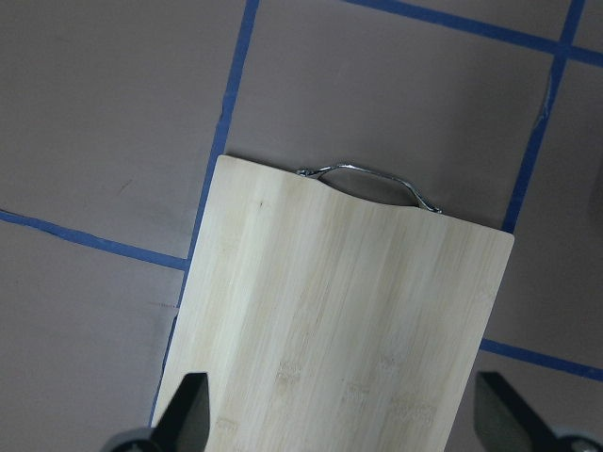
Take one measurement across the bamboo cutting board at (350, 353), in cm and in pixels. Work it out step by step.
Real size ~ 23.9 cm
Edges: (183, 297), (463, 391)
Size in the image = sqrt((463 - 183)**2 + (391 - 297)**2) = 295 px
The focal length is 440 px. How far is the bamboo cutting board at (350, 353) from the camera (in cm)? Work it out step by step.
Depth = focal length * real size / size in the image = 440 * 23.9 / 295 = 35.6 cm
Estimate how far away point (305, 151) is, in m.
0.350
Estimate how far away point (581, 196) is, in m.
0.343
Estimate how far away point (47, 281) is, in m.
0.375
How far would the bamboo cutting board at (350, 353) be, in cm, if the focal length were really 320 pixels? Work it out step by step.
Depth = focal length * real size / size in the image = 320 * 23.9 / 295 = 25.9 cm
